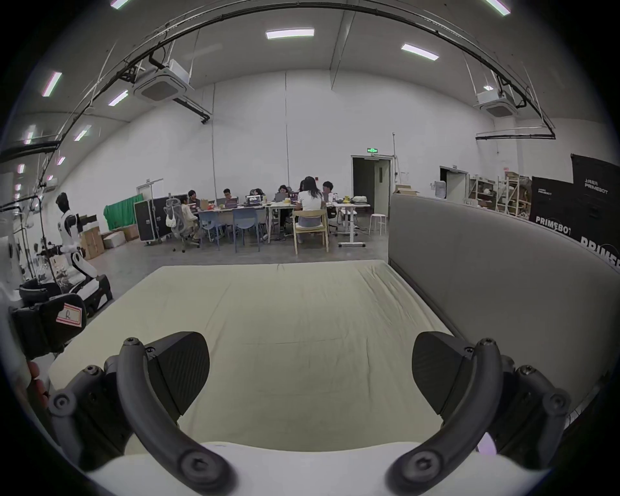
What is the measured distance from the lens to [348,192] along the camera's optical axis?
5783mm

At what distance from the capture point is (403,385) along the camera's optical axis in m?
0.42

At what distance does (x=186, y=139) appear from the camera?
15.999ft

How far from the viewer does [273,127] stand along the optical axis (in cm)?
501.5

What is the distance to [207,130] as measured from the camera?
4.86 metres

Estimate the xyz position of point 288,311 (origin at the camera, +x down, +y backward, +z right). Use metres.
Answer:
(0.295, -0.827, -0.101)

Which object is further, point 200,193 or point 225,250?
point 200,193

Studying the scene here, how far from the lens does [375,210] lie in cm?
679.5

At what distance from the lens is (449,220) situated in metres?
0.62

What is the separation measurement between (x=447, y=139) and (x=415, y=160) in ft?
6.76

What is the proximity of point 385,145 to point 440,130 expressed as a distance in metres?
2.85

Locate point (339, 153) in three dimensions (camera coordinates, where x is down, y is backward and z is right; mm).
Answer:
(-3054, -5377, 948)

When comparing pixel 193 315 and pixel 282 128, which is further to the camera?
pixel 282 128

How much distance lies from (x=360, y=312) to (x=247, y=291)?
0.62 meters

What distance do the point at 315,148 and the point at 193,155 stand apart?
4.26m

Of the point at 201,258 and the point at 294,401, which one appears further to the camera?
the point at 201,258

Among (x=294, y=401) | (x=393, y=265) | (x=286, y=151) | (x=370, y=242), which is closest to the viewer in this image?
(x=294, y=401)

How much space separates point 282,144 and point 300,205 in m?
3.55

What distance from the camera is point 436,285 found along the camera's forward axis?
0.72m

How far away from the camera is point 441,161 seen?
5450 mm

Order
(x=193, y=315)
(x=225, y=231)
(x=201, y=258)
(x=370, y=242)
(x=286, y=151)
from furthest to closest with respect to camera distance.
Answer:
1. (x=286, y=151)
2. (x=225, y=231)
3. (x=370, y=242)
4. (x=201, y=258)
5. (x=193, y=315)

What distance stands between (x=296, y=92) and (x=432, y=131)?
17.026 feet

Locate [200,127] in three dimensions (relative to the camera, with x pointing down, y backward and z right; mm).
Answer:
(-4248, -4787, -3844)
